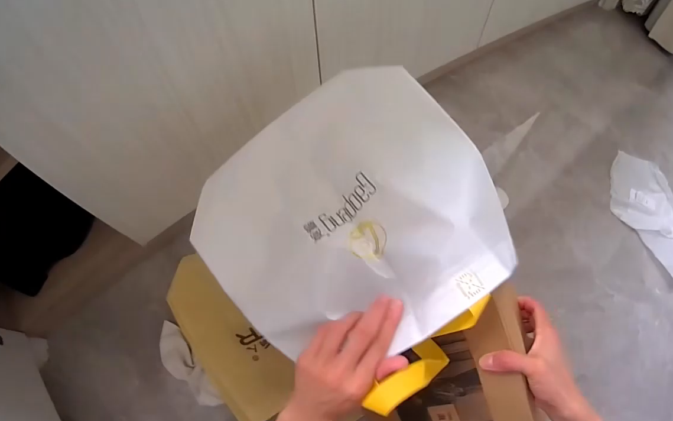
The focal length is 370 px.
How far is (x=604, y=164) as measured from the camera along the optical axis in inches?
26.78

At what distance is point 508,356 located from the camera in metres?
0.305

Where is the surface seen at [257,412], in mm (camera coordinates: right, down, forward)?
(-122, 297, 471)

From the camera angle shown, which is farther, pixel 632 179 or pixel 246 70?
pixel 632 179

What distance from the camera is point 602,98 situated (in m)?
0.755

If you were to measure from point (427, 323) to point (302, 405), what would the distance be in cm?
14.0

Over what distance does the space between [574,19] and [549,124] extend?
535 millimetres

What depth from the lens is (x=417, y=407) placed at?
1.240 feet

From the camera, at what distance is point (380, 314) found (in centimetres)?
31.4

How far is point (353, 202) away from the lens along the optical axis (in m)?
0.375

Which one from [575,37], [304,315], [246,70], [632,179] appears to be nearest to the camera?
[304,315]

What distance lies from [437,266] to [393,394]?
117mm

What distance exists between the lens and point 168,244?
2.203ft

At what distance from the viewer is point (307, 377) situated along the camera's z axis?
11.94 inches

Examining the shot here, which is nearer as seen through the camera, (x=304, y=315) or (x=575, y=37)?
(x=304, y=315)

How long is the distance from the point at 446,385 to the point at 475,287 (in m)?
0.151

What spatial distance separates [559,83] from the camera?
2.551 feet

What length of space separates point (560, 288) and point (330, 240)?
50.8 centimetres

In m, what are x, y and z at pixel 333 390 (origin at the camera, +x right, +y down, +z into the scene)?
(-0.005, 0.157, 0.291)

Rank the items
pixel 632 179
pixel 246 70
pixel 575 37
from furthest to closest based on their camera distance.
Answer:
pixel 575 37 → pixel 632 179 → pixel 246 70

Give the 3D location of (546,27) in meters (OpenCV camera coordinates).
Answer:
(0.622, -0.560, 0.862)

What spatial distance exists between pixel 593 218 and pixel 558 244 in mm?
119
